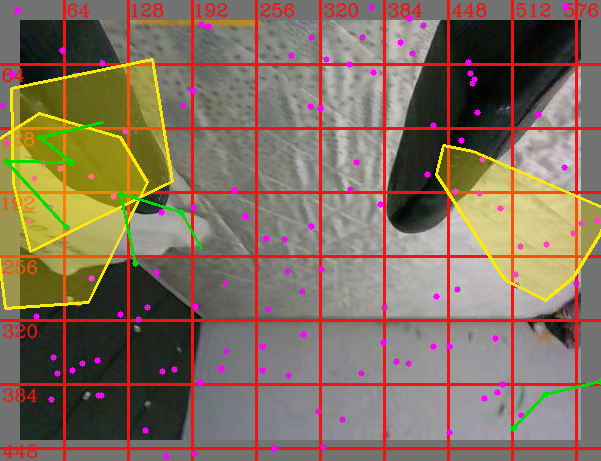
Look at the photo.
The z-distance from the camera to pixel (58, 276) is 28.7 inches.
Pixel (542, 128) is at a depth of 21.0 inches.
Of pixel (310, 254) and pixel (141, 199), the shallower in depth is pixel (141, 199).
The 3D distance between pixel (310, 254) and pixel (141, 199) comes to 32.9 inches.
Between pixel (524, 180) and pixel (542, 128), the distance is 5.1 inches.
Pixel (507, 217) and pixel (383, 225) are 10.1 inches apart.
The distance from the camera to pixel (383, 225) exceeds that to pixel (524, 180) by 5.7 inches.
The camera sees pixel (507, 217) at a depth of 29.2 inches.
